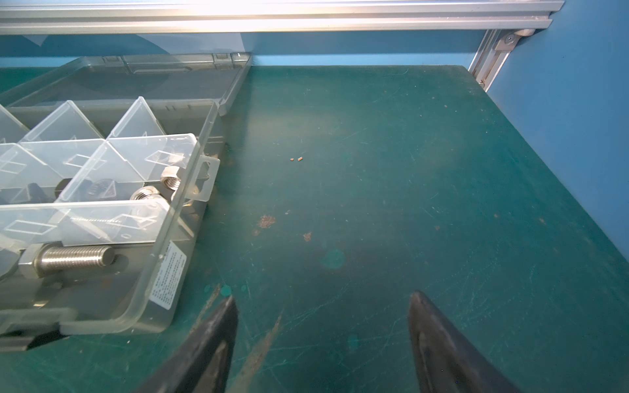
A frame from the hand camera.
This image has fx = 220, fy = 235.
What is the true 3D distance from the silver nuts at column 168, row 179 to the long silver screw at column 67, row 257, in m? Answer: I'd say 0.090 m.
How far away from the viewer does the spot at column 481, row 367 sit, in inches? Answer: About 2.4 in from the camera.
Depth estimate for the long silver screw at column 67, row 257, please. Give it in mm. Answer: About 173 mm.
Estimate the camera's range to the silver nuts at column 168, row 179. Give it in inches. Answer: Roughly 8.4 in.
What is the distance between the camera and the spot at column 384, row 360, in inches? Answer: 5.6 in or so.
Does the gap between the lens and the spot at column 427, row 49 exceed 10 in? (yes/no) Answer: Yes.
